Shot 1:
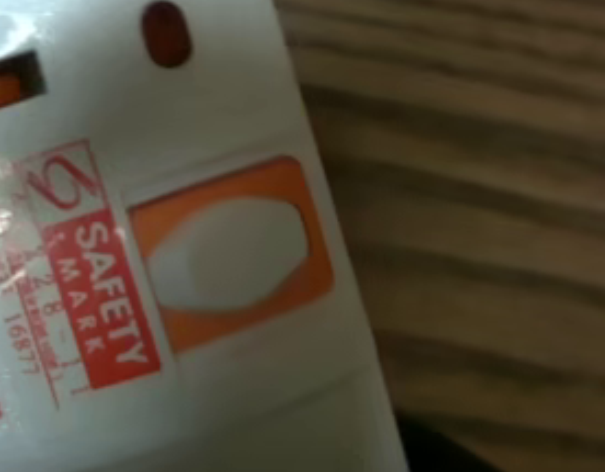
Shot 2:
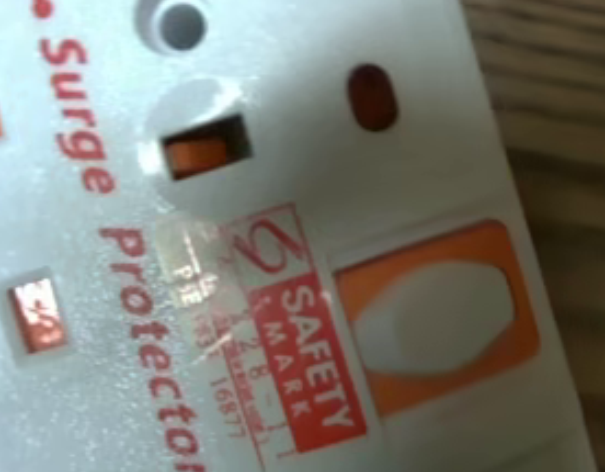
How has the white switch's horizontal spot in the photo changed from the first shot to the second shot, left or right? right
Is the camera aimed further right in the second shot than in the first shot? no
